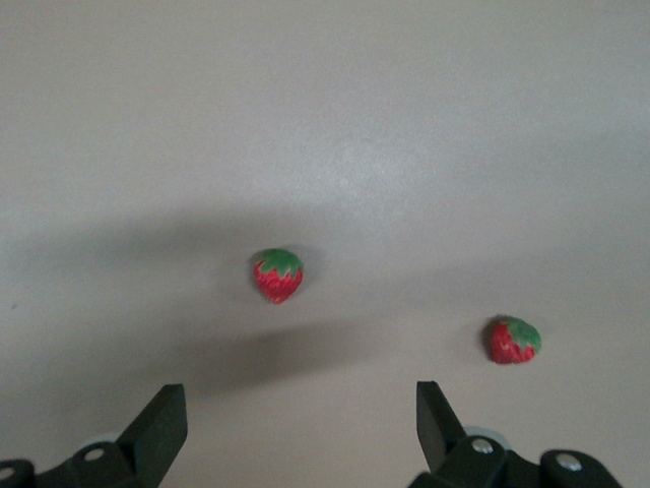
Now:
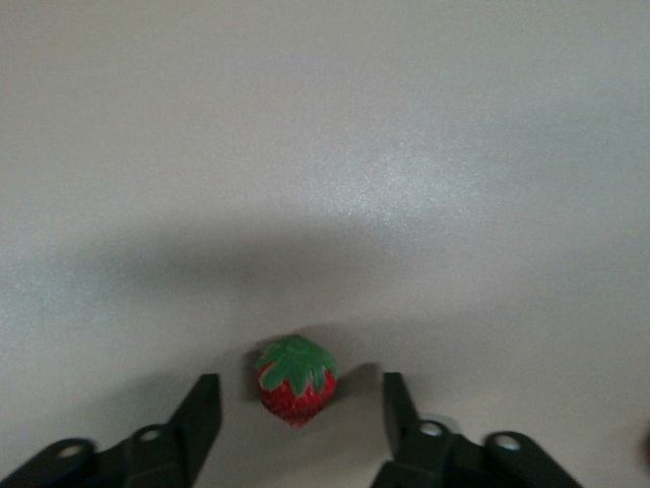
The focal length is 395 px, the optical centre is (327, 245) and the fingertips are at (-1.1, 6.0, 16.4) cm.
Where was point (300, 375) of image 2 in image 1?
[283, 267]
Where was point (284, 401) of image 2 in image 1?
[273, 280]
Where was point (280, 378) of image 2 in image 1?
[271, 267]
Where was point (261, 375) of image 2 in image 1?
[259, 266]
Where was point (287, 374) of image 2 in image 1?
[275, 265]
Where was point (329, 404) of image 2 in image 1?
[298, 291]
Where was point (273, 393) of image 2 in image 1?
[266, 275]
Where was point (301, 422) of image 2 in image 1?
[280, 299]
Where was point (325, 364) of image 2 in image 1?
[298, 264]
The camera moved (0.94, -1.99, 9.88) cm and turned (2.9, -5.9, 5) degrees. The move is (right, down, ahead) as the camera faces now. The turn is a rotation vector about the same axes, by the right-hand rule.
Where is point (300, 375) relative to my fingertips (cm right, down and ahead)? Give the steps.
In image 1: (283, 267)
Lens distortion: small
Corrected for the turn = (283, 267) rotated by (-2.9, 5.9, -5) degrees = (327, 289)
Disparity in y = 289 - 375 = -86 px
Pixels from centre = 289 - 245 = 44 px
Depth = (focal length * move down - pixels from centre * move ahead) / disparity = (395 * (-1.99) - 44 * 9.88) / (-86) = (-786.05 - 434.72) / (-86) = -1220.77 / (-86) = 14.2 cm
Right of the camera = (x - centre x) * depth / focal length = (300 - 327) * 14.2 / 395 = -1.0 cm
Down from the camera = (y - centre y) * depth / focal length = (375 - 245) * 14.2 / 395 = 4.7 cm
From the fingertips = (right, down, depth) - fingertips = (-1.0, 4.7, 14.2) - (-1.1, 6.0, 16.4) = (0.1, -1.3, -2.2) cm
Is that point where the fingertips would close? maybe
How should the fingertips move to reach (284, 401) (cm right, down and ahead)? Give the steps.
In image 1: (273, 280)
Lens distortion: small
Corrected for the turn = (273, 280) rotated by (-2.9, 5.9, -5) degrees = (318, 303)
Disparity in y = 303 - 401 = -98 px
Pixels from centre = 303 - 245 = 58 px
Depth = (focal length * move down - pixels from centre * move ahead) / disparity = (395 * (-1.99) - 58 * 9.88) / (-98) = (-786.05 - 573.04) / (-98) = -1359.09 / (-98) = 13.9 cm
Right of the camera = (x - centre x) * depth / focal length = (284 - 327) * 13.9 / 395 = -1.5 cm
Down from the camera = (y - centre y) * depth / focal length = (401 - 245) * 13.9 / 395 = 5.5 cm
From the fingertips = (right, down, depth) - fingertips = (-1.5, 5.5, 13.9) - (-1.1, 6.0, 16.4) = (-0.4, -0.5, -2.5) cm
Is that point where the fingertips would close? yes
